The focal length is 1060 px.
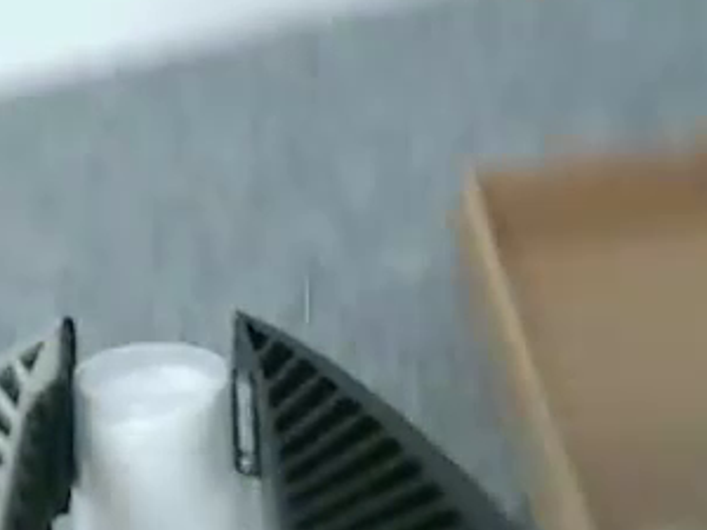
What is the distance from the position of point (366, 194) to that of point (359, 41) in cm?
10.5

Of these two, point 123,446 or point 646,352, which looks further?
point 646,352

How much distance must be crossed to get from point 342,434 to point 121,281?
34.2 centimetres

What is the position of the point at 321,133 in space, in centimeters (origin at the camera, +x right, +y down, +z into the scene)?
(-1.4, -6.1, 49.1)

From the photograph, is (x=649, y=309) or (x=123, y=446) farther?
(x=649, y=309)

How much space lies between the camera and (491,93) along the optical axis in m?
0.511

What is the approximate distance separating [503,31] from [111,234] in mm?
224

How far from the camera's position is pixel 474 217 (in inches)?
17.18

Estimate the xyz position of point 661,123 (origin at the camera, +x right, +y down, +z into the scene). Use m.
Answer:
(0.138, -0.065, 0.507)

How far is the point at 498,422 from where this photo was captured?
15.98 inches

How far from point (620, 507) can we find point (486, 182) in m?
0.135

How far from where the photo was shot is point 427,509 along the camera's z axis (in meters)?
0.099

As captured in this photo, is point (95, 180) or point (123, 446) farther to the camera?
point (95, 180)

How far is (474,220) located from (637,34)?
17.0 cm

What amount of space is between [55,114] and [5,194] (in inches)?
2.14

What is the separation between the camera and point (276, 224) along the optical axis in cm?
45.6

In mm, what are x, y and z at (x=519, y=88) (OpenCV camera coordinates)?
(78, -84, 514)

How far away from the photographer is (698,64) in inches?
20.91

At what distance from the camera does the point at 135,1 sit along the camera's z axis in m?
0.515

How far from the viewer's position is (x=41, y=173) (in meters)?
0.473

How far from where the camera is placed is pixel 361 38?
53.4 cm
